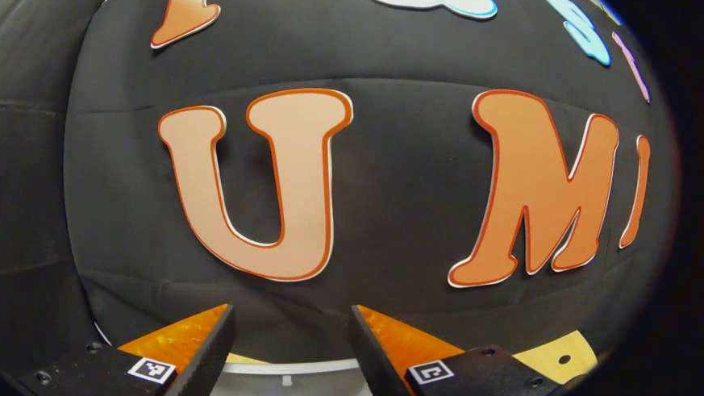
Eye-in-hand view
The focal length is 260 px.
Query: Measured from the camera, is the surface at (x=238, y=199) farther than the surface at (x=357, y=80)?
Result: Yes
Query: Depth to the surface at (x=131, y=43), please. Measure in centimetres. Number only.
Result: 31.9
Query: For this image, determine the depth of the surface at (x=147, y=106). Measure in centimetres. Number only.
Result: 34.9
Query: Say the depth of the surface at (x=236, y=116). Measure in centimetres. Number only.
Result: 34.9
Query: Calculate the distance from the surface at (x=236, y=116) to the surface at (x=147, y=106). Measure in centimetres. Number only.
Result: 21.7
Query: Tell me the distance between the surface at (x=357, y=80) and the surface at (x=238, y=199). Measure in centimetres. Number only.
Result: 27.6
Query: Give me the range from the camera to the surface at (x=436, y=237). Measure in centimetres. Number only.
Result: 36.6
Query: Range to the surface at (x=200, y=19) in centimetres? Number only.
Result: 32.0
